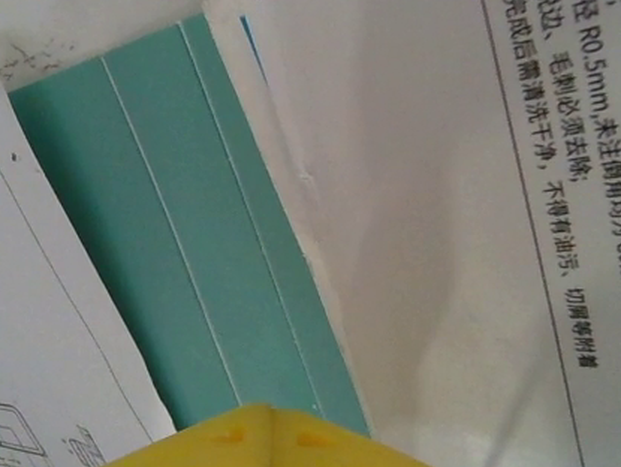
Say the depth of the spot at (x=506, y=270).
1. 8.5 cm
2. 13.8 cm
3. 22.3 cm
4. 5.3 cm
1
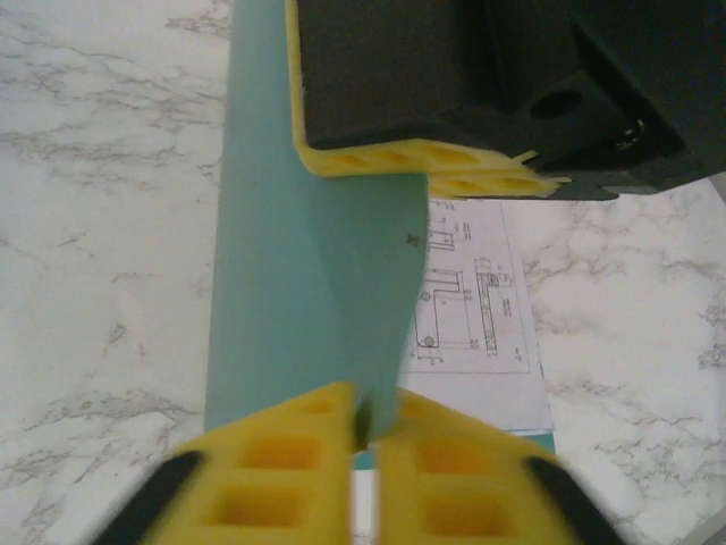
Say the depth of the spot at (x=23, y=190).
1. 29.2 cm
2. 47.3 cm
1
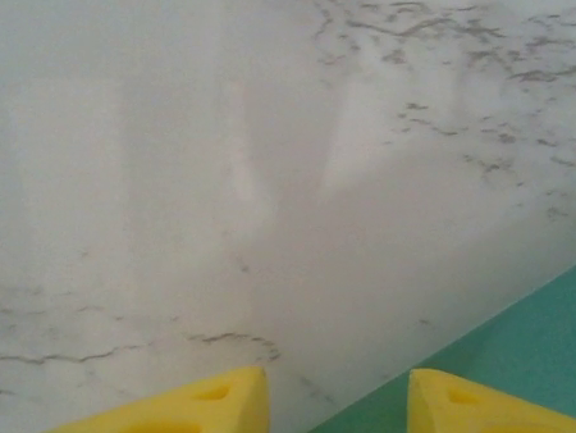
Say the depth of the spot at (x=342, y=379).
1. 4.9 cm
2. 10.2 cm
2
